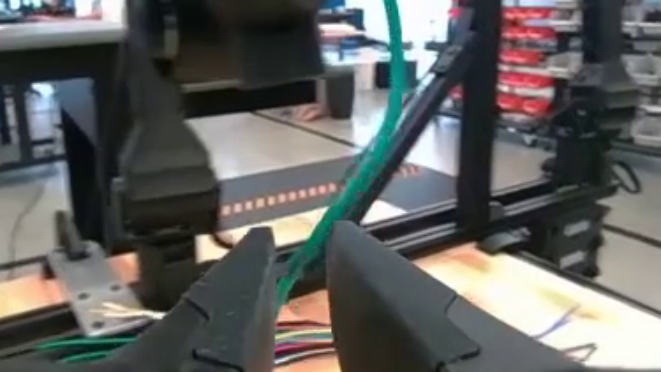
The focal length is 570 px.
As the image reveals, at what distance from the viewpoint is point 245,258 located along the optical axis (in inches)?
3.40

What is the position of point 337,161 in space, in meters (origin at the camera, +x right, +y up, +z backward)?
(0.029, 0.152, -3.466)

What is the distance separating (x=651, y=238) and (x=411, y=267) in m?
2.811

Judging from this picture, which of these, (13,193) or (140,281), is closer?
(140,281)

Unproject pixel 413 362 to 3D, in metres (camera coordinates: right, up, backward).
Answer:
(0.009, -0.020, -0.068)

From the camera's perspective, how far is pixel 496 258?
65.1cm

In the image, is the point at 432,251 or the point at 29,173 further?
the point at 29,173

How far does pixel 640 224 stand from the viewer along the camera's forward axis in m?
2.720

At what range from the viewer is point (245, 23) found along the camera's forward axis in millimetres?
215

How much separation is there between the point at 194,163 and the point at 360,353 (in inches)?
15.31

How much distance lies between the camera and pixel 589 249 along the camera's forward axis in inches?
31.65

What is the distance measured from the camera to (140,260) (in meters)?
0.481

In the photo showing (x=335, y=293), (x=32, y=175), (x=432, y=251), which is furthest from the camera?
(x=32, y=175)

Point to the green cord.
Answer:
[397, 92]

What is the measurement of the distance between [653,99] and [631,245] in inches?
48.06

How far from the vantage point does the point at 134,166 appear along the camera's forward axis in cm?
43.5

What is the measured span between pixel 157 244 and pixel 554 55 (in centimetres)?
368.7

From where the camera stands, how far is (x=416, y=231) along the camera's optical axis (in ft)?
2.235
